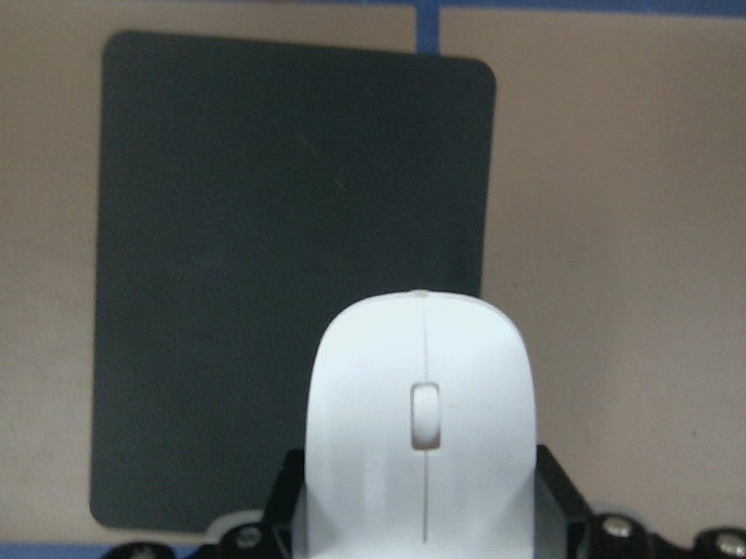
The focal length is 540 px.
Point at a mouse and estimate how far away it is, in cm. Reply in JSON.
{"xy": [421, 419], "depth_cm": 14.5}
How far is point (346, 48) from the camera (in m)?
0.226
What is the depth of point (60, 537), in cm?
23.6
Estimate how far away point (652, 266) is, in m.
0.237
